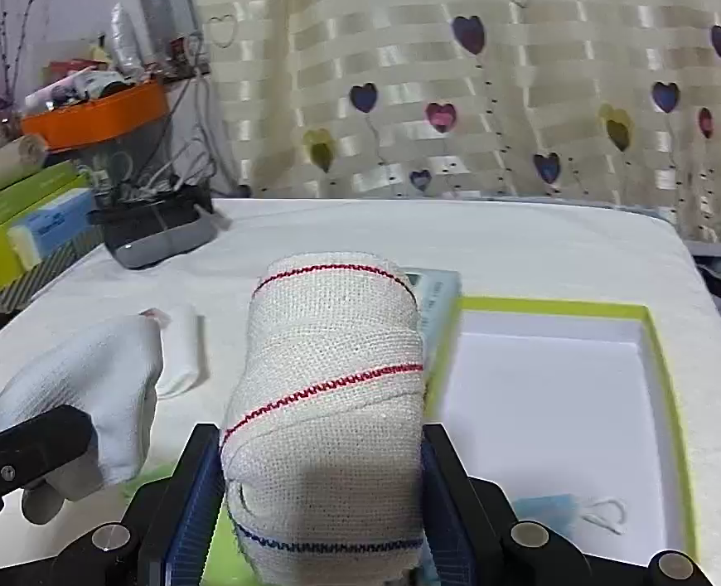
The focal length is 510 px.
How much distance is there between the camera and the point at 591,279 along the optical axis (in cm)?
44.4

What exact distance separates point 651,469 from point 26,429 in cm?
31.6

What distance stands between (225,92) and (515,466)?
0.670 meters

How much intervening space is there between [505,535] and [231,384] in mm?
334

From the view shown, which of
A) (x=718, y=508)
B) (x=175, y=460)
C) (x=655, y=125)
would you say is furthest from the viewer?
(x=655, y=125)

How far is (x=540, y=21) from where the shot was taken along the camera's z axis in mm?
614

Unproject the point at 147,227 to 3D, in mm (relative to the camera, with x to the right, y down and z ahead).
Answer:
(-259, -82, 584)

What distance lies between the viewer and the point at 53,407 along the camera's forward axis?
0.146 m

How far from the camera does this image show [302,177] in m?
0.810

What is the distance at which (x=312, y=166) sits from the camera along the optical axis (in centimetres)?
80.6

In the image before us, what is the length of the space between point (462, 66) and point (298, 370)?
2.440ft

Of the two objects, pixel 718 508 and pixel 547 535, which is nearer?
pixel 547 535

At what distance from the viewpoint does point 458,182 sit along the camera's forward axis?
31.95 inches

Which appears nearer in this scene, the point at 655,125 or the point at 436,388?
the point at 436,388

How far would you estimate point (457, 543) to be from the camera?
0.083m

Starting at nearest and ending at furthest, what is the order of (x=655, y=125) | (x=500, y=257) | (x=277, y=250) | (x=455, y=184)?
(x=500, y=257) → (x=277, y=250) → (x=655, y=125) → (x=455, y=184)

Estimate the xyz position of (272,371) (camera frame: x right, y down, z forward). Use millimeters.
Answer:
(-19, 17, 107)

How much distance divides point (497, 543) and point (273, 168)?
76.9 centimetres

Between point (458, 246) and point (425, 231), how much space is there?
0.177ft

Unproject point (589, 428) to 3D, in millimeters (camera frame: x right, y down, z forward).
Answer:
(149, 85, 297)

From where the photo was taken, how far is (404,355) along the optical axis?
0.367ft

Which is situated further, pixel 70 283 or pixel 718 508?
pixel 70 283

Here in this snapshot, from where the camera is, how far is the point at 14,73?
87.0cm
